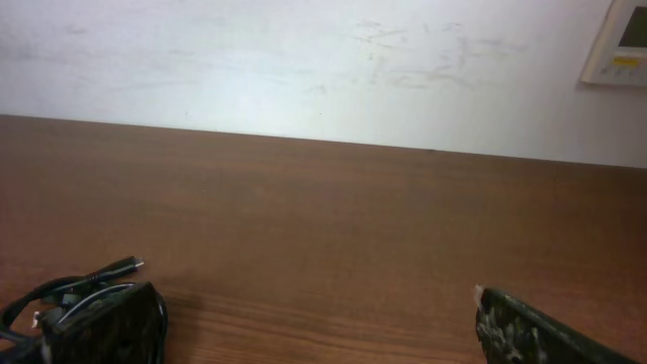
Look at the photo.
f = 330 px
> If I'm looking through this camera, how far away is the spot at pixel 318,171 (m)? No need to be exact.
The depth is 0.52 m.
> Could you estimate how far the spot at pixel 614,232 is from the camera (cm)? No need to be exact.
The spot at pixel 614,232 sits about 41 cm away.
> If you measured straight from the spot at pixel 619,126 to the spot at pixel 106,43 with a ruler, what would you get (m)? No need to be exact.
0.91 m
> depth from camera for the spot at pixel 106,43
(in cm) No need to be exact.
Roughly 59 cm.
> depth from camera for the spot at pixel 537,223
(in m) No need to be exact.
The camera is 0.42 m from the spot at pixel 537,223.
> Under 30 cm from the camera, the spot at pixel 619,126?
Nope.
